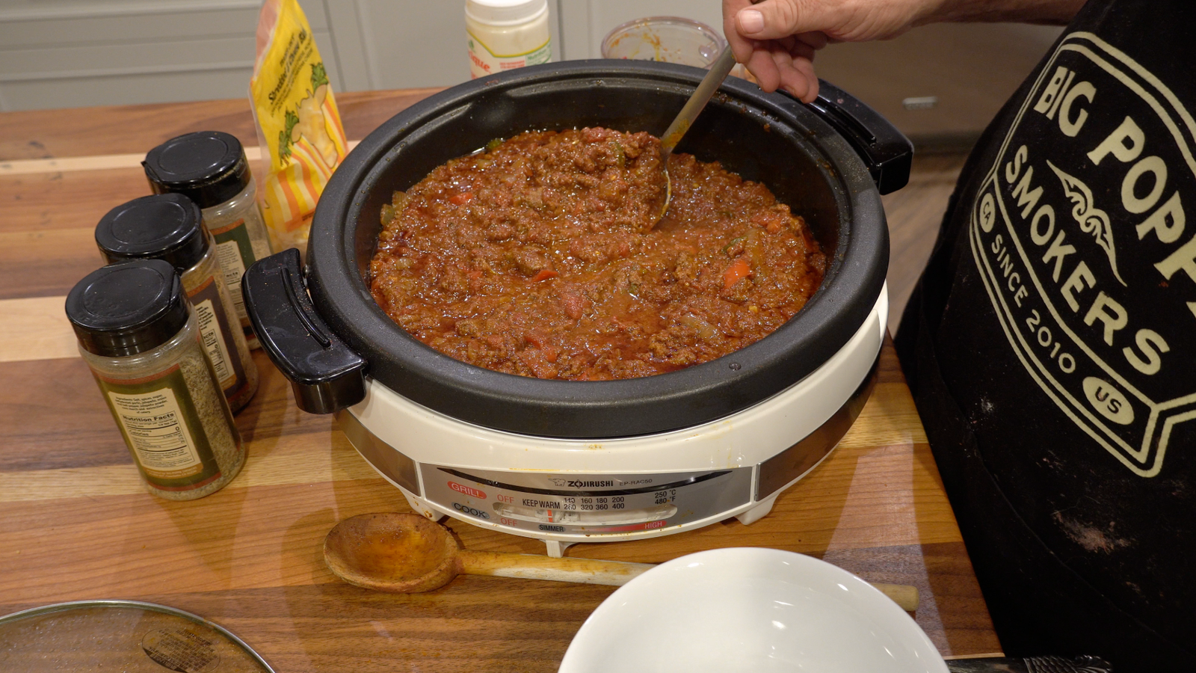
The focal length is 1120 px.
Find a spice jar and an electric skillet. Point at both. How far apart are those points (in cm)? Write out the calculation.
Spice jar: pixel (157, 378), depth: about 65.2 cm
Electric skillet: pixel (597, 424), depth: about 59.7 cm
Gap across the image: about 25.7 cm
Depth gap = 65.2 - 59.7 = 5.5 cm
Total distance = sqrt(gap across the image^2 + depth gap^2) = sqrt(25.7^2 + 5.5^2) = 26.3 cm
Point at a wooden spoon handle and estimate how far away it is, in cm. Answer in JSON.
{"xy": [604, 571], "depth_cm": 67.1}
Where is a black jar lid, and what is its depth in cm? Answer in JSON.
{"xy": [127, 308], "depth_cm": 63.1}
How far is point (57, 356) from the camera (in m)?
0.823
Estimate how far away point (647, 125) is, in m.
0.861
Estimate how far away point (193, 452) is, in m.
0.701
